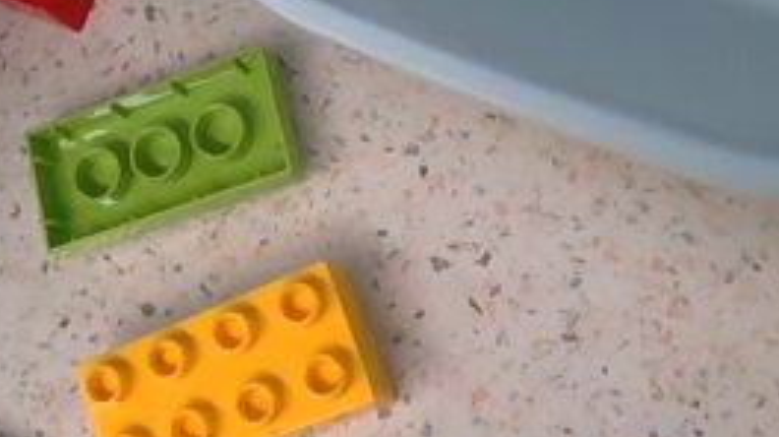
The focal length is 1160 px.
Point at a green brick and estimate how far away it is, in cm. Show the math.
Location: (187, 146)
Edge pixels: (141, 90), (182, 214)
Apparent size = √((182 - 141)² + (214 - 90)²) = 131 px
Real size ≈ 3.2 cm
Depth = focal length · real size / apparent size = 1160 · 3.2 / 131 = 28.3 cm
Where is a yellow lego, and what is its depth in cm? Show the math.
Location: (272, 361)
Edge pixels: (94, 428), (368, 325)
Apparent size = √((368 - 94)² + (428 - 325)²) = 293 px
Real size ≈ 6.5 cm
Depth = focal length · real size / apparent size = 1160 · 6.5 / 293 = 25.7 cm
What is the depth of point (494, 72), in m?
0.186
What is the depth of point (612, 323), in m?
0.239
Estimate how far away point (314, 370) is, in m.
0.240
